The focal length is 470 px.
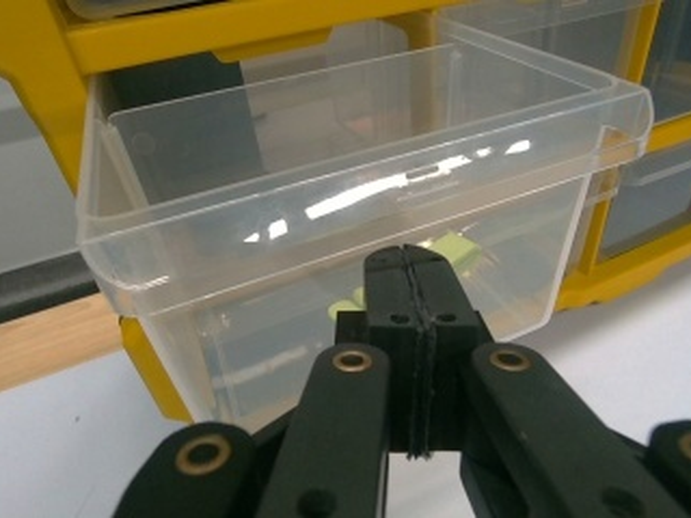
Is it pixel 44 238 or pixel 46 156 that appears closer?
pixel 46 156

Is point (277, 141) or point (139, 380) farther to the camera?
point (139, 380)

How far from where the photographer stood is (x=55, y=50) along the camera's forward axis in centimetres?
12.7

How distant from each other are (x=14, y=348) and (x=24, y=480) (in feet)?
0.47

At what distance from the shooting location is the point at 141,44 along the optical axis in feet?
0.45

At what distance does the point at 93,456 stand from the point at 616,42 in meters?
0.35

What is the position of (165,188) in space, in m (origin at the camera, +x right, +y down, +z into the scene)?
(-0.063, -0.025, 0.164)

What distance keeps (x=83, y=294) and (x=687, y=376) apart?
134.0cm

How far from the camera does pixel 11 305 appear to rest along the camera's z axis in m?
1.25

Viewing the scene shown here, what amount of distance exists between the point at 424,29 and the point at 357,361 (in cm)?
14.5

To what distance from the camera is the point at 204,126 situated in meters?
0.16

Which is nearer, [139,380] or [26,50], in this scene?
[26,50]

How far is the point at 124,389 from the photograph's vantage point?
0.992ft

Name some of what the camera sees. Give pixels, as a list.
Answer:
- clear drawer [359,206]

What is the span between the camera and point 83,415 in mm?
290

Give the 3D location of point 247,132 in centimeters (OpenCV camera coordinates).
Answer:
(-3.4, -4.4, 16.5)

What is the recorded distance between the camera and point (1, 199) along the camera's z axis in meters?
1.19

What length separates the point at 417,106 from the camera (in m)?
0.18
